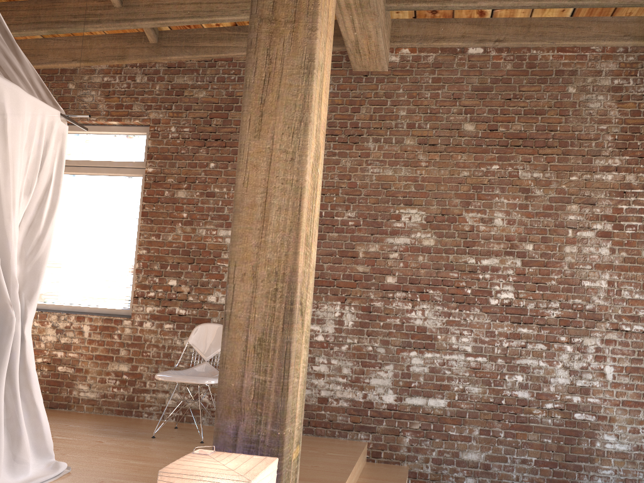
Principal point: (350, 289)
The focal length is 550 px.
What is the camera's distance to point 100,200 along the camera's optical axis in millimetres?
5241

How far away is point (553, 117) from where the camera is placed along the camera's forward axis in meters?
4.58

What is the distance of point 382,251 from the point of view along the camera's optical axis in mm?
4723

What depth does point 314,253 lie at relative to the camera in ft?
7.71

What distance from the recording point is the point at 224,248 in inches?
194

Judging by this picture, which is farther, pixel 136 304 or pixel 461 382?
pixel 136 304

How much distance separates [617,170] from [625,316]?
118 cm

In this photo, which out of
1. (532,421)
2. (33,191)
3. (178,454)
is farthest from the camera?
(532,421)

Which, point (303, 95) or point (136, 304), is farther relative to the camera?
point (136, 304)

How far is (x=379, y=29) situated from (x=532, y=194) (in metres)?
1.79

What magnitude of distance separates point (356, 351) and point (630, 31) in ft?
11.2

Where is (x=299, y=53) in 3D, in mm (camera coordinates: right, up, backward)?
(-199, 921, -2167)

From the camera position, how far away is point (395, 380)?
4633mm

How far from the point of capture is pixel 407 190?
472 cm

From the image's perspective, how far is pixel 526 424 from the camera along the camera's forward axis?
4.46 m

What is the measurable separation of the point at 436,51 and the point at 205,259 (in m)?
2.70

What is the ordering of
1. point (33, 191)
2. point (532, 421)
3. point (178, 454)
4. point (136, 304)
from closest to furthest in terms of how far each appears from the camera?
1. point (33, 191)
2. point (178, 454)
3. point (532, 421)
4. point (136, 304)

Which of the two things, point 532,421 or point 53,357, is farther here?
point 53,357

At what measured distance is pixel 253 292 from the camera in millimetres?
2134

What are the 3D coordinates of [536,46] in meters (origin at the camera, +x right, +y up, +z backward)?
(1.56, 2.03, -4.64)

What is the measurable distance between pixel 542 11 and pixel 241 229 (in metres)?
3.68

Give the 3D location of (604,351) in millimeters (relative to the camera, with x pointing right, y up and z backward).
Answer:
(2030, -491, -4410)

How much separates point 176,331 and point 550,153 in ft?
11.6
